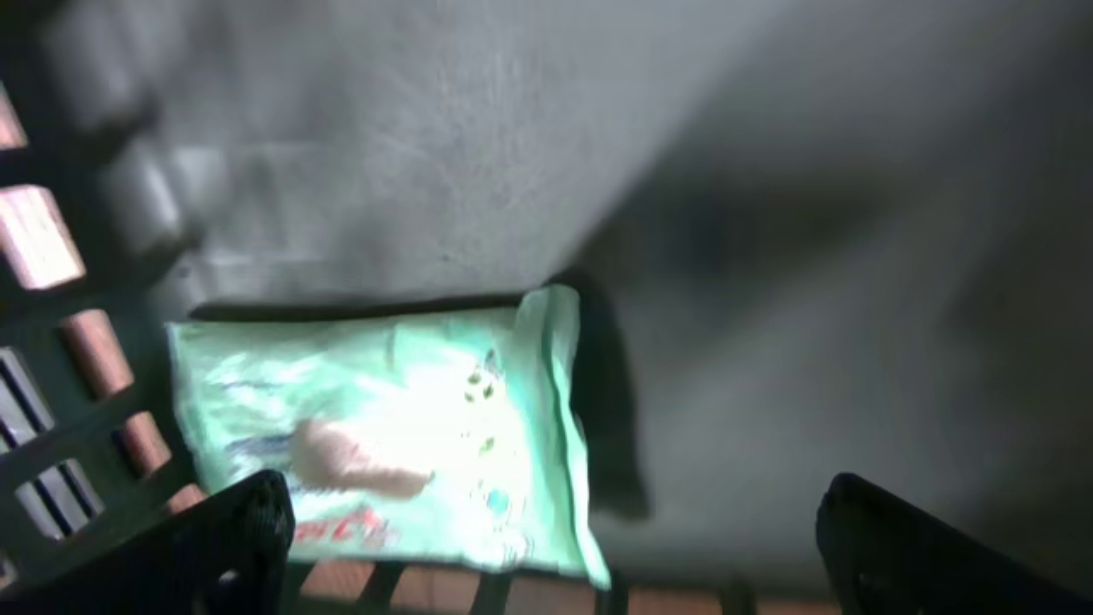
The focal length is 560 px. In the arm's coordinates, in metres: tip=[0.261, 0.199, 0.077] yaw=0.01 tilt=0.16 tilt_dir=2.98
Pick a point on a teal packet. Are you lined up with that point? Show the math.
Teal packet: at (403, 412)
Going straight down, the gripper lands at: (575, 372)
Offset right in the image: about -0.044 m
Offset up in the image: about -0.014 m
Image right, in the arm's axes = (cos(yaw), sin(yaw)) = (cos(0.01), sin(0.01)) = (1.000, 0.010)
Image up, in the arm's axes = (-sin(yaw), cos(yaw)) = (-0.010, 1.000)
Move = offset right * image right + offset up * image up = -0.044 * (1.000, 0.010) + (-0.014) * (-0.010, 1.000) = (-0.044, -0.014) m
New position = tip + move = (0.261, 0.199) + (-0.044, -0.014) = (0.217, 0.185) m
Length of the move = sqrt((-0.044)^2 + (-0.014)^2) = 0.046 m
Lined up (within 0.02 m)? 0.046 >= 0.02, so no
